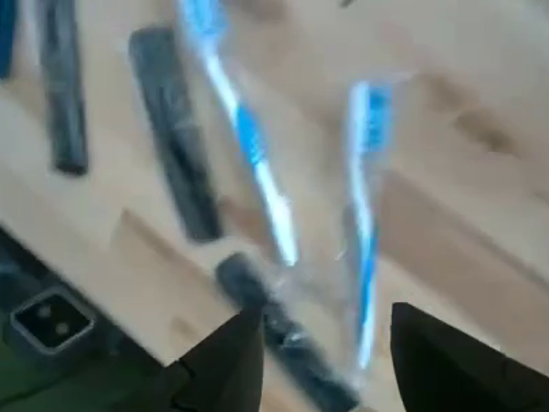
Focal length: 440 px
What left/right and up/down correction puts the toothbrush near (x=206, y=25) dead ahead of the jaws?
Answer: 0.054 metres left, 0.083 metres up
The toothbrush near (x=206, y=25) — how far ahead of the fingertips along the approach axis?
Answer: 0.154 metres
